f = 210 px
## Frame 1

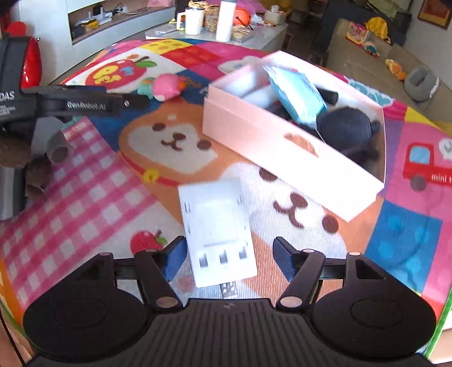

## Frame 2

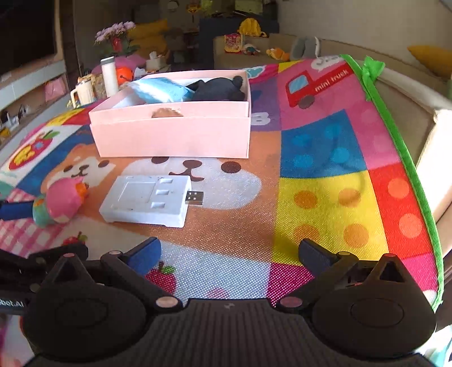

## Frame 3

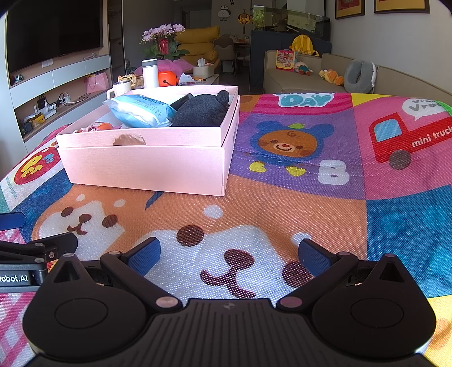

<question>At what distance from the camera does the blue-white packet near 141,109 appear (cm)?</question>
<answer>20.8</answer>
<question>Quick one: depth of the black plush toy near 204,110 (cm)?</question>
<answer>22.1</answer>
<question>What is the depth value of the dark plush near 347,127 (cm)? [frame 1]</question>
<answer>20.7</answer>
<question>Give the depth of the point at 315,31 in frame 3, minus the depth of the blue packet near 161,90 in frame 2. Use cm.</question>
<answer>175.3</answer>
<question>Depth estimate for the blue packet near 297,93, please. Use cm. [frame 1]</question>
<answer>21.2</answer>
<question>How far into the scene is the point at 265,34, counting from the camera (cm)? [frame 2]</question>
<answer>202.0</answer>
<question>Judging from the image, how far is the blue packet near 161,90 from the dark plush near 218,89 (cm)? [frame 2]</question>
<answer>7.7</answer>
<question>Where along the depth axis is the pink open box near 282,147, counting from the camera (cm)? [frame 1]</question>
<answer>19.5</answer>
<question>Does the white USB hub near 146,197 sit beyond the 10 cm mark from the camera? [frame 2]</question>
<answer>yes</answer>
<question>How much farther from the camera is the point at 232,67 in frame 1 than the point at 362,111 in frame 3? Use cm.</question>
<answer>10.1</answer>
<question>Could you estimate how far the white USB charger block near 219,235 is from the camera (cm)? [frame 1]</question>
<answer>13.3</answer>
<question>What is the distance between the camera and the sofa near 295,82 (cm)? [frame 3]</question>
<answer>128.3</answer>
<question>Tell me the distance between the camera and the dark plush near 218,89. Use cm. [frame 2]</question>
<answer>25.6</answer>
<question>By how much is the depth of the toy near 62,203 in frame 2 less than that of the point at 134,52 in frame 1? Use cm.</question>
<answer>21.5</answer>
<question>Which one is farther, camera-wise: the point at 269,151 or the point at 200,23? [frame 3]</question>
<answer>point at 200,23</answer>
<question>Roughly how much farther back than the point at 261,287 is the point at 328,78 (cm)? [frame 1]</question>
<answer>11.5</answer>
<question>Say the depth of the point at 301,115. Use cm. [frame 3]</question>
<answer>33.9</answer>
